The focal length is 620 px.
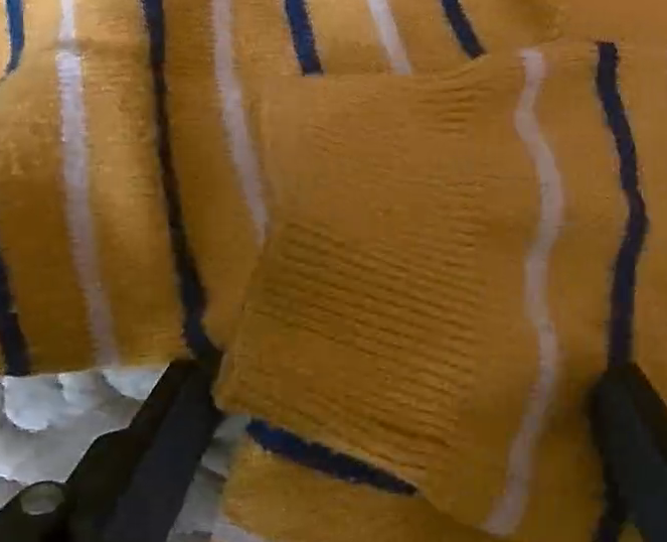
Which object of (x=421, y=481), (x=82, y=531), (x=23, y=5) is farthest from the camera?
(x=23, y=5)

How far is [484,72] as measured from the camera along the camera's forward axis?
122 mm

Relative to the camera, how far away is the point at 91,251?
108 millimetres

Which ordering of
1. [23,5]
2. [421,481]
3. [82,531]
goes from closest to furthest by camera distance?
[82,531] → [421,481] → [23,5]

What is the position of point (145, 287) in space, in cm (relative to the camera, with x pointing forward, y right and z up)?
(10.6, -3.3, -0.3)

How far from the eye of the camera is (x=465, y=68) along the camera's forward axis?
0.405 ft

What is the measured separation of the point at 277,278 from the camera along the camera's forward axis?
10.9cm

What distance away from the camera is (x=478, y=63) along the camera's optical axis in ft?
0.404

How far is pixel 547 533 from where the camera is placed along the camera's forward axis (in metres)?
0.102

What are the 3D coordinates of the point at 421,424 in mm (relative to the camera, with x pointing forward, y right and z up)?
(104, 15, -27)

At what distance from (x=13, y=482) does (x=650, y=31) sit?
7.14 inches

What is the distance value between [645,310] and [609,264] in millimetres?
12

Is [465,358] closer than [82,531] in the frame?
No

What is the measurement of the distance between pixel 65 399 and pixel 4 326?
23mm

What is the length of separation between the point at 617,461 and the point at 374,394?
0.043 m

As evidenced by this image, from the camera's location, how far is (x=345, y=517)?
0.340ft

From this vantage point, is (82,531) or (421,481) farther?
(421,481)

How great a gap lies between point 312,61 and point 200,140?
0.031 m

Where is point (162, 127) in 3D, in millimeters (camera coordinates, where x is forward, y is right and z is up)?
(118, -35, 28)

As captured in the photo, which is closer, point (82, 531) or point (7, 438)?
point (82, 531)

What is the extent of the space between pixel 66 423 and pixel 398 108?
93mm

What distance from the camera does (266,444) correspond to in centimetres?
10.7

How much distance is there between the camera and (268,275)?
10.9 cm
